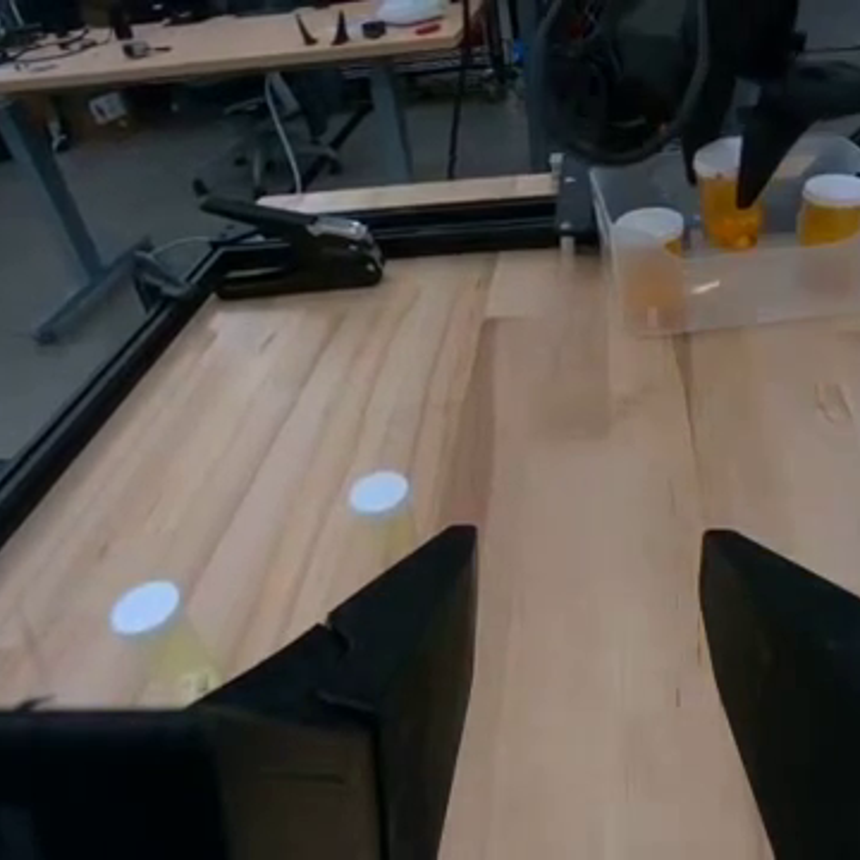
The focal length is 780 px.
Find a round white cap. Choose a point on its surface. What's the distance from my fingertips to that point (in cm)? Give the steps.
Where the fingertips would meet: at (604, 573), depth ≈ 11.0 cm
Round white cap: at (149, 605), depth ≈ 29.8 cm
Ahead = object depth - fingertip depth = 29.8 - 11.0 = 18.8 cm
Right of the fingertips ≈ -15.8 cm
Down from the fingertips ≈ 4.6 cm
Distance = sqrt(ahead^2 + right^2 + down^2) = sqrt(18.8^2 + (-15.8)^2 + 4.6^2) = 25.0 cm
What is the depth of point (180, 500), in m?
0.45
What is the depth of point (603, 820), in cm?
27.7
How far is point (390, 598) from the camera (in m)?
0.08
